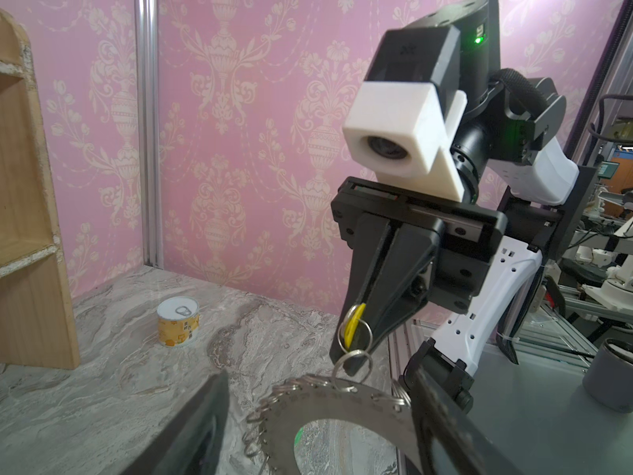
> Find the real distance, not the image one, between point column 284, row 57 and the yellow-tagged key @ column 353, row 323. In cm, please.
roughly 65.8 cm
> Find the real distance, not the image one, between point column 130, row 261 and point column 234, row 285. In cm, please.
roughly 29.5 cm
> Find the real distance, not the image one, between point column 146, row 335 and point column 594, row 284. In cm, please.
roughly 150.2 cm
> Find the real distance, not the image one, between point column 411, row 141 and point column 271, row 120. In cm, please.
roughly 64.0 cm
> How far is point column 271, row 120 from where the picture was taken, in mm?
roughly 667 mm
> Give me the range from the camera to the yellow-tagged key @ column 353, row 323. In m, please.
roughly 0.138 m
